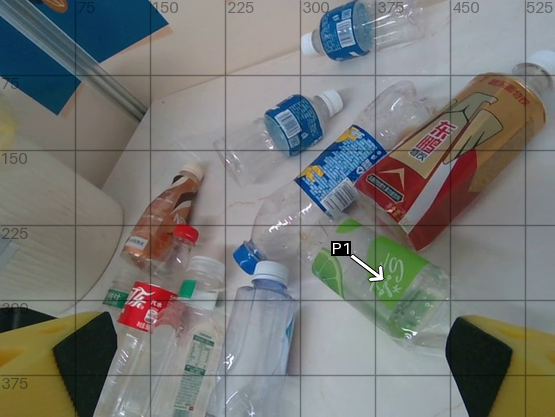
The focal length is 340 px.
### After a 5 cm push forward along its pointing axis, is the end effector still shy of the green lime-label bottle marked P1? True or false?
true

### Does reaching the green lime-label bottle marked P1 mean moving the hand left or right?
right

